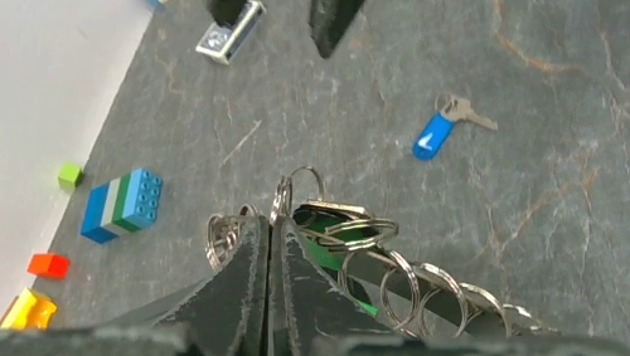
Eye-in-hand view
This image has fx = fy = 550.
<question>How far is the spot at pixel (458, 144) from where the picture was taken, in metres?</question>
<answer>0.453</answer>
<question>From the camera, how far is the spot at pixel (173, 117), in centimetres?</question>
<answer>71.1</answer>
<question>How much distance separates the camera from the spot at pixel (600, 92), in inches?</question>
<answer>16.1</answer>
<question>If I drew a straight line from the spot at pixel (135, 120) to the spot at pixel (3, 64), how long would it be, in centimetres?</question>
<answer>19.4</answer>
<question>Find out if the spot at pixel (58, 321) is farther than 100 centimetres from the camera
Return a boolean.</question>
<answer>False</answer>
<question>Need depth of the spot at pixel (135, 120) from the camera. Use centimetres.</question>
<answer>76.3</answer>
